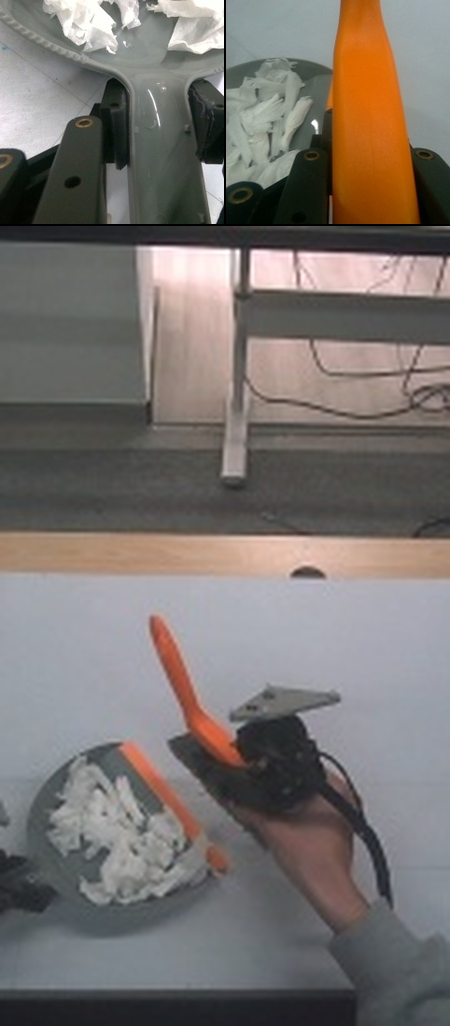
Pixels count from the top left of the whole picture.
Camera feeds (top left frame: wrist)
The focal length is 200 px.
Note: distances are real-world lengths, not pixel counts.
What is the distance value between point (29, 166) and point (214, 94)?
78 millimetres

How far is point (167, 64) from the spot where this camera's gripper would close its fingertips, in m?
0.027

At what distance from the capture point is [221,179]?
12.2cm

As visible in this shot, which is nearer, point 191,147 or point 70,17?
point 191,147

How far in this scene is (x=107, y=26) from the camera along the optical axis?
0.111m

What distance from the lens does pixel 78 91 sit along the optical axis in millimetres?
116

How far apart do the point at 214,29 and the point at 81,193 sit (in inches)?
4.51

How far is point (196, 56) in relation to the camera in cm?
11.7

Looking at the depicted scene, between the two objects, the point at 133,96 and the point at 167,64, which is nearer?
the point at 133,96

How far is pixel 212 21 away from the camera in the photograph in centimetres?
11.4

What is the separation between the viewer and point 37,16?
107 mm

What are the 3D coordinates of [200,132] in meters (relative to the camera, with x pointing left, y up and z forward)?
(-0.037, -0.008, 0.081)

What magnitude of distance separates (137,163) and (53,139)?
0.049 m

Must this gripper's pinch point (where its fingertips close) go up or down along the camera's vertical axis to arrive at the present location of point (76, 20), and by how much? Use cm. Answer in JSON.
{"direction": "up", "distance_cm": 4.3}

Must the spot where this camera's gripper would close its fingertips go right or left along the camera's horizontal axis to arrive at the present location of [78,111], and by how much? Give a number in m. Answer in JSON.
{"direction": "left", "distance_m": 0.040}

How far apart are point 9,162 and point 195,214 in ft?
0.208

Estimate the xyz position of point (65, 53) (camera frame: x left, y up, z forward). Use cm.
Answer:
(1.9, 2.5, 9.1)

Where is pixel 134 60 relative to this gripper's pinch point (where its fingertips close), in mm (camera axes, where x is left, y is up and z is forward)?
(8, 25, 11)

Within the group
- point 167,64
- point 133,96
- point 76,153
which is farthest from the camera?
point 167,64

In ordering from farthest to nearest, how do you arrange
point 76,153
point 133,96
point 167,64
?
point 167,64
point 133,96
point 76,153

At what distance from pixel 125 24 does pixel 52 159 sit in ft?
0.276

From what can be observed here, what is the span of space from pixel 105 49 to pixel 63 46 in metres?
0.023

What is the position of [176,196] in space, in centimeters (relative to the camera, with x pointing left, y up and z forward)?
(-2.4, -3.2, 7.4)

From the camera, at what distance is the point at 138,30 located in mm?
121

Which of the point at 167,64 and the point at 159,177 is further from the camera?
the point at 167,64

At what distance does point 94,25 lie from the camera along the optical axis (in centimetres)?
10.8

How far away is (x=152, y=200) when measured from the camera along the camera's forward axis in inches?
2.93
